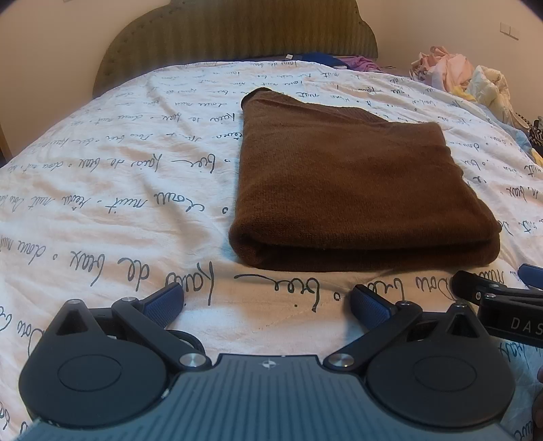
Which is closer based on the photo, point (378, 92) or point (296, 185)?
point (296, 185)

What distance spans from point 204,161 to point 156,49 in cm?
95.3

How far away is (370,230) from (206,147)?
0.618 feet

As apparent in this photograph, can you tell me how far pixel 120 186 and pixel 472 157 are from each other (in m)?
0.46

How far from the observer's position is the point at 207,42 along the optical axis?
2.919 ft

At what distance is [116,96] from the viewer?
40.8cm

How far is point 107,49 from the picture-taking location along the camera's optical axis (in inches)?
25.38

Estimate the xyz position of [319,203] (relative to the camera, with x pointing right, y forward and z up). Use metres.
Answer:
(0.030, 0.145, 0.015)

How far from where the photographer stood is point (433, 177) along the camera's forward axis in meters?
0.16

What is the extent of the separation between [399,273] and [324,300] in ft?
0.19

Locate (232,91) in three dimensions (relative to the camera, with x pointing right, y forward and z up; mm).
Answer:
(-68, 419, 257)

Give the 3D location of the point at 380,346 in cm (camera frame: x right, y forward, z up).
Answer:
(3.5, 6.7, -3.6)

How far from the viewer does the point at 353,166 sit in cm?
17.7

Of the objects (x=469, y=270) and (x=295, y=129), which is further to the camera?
(x=295, y=129)

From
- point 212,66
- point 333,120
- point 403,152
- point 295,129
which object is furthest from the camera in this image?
point 212,66

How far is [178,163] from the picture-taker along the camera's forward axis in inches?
9.01

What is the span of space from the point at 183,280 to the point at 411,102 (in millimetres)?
565

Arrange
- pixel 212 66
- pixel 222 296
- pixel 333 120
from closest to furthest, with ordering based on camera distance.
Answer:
1. pixel 222 296
2. pixel 333 120
3. pixel 212 66

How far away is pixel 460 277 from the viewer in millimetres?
135

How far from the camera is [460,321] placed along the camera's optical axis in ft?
0.24

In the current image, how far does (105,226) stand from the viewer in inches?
6.64

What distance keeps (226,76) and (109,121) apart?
282mm
